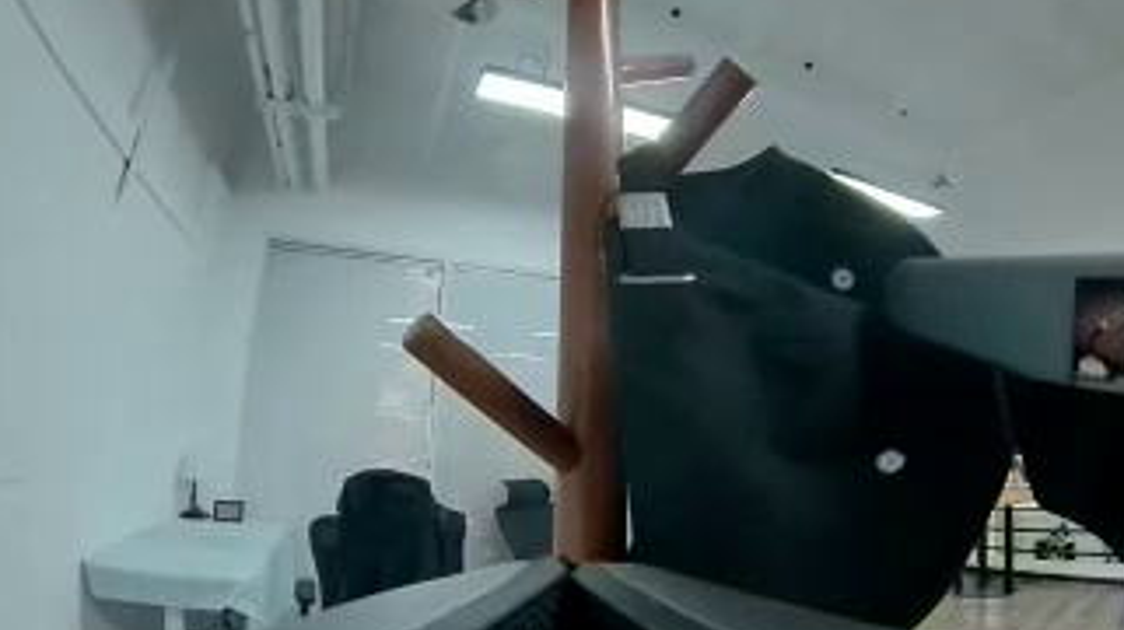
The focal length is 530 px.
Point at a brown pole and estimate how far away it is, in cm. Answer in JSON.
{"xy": [723, 92], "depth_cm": 19.7}
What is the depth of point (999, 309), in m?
0.12
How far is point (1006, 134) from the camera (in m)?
3.68
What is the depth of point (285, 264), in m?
2.87
